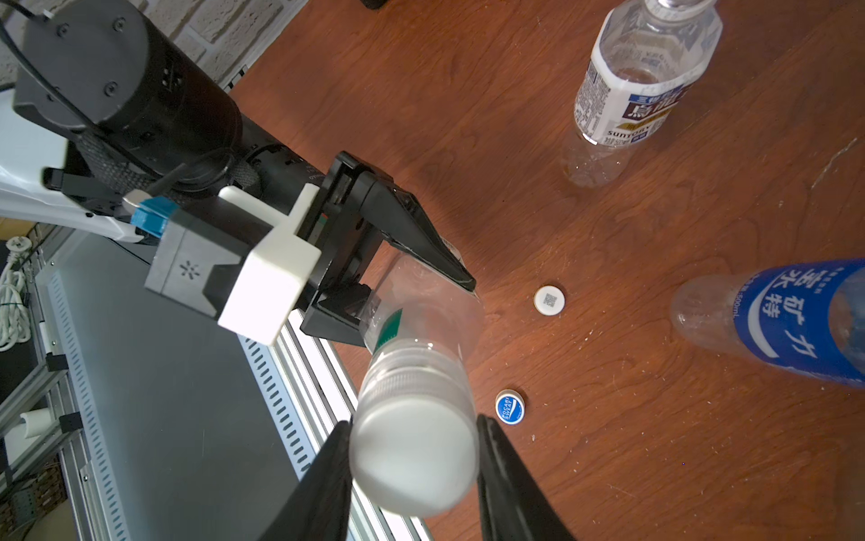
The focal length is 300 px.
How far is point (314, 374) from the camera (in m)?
0.420
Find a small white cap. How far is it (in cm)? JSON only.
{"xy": [548, 297], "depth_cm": 33.0}
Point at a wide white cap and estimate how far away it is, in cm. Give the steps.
Location: (412, 444)
Edges: (352, 432), (476, 432)
Size in the image = 476 - 352 = 124 px
Physical size ≈ 3.4 cm
Depth = focal length * physical size / size in the image = 300 * 3.4 / 124 = 8.2 cm
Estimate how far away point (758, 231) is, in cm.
28.8
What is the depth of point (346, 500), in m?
0.086
